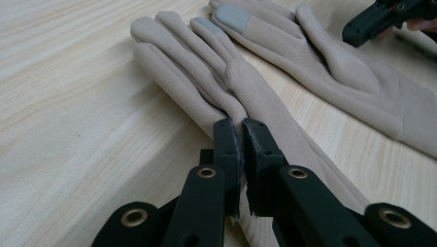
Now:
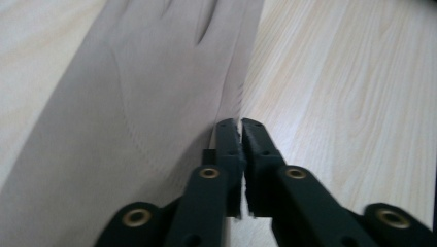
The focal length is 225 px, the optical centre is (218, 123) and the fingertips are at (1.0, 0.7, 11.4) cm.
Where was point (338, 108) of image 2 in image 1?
[359, 172]
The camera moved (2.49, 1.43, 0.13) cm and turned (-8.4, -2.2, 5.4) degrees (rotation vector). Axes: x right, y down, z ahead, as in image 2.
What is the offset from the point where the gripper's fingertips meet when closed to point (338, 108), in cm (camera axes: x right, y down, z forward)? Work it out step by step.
Same point in image 1: (359, 172)
Lens distortion: small
Without the rotation = (359, 172) rotated by (8.4, 2.2, -5.4) degrees = (371, 125)
Shift in x = 371 - 338 = 33 px
Pixels from centre = 371 - 218 = 153 px
Depth = (focal length * move right - pixels from centre * move ahead) / shift = (225 * 2.49 - 153 * 0.13) / 33 = (560.25 - 19.89) / 33 = 540.36 / 33 = 16.4 cm
Right of the camera = (x - centre x) * depth / focal length = (338 - 218) * 16.4 / 225 = 8.7 cm
Down from the camera = (y - centre y) * depth / focal length = (108 - 123) * 16.4 / 225 = -1.1 cm
Offset = (right, down, depth) - fingertips = (8.7, -1.1, 16.4) - (1.0, 0.7, 11.4) = (7.7, -1.8, 5.0) cm
Between the fingers? no
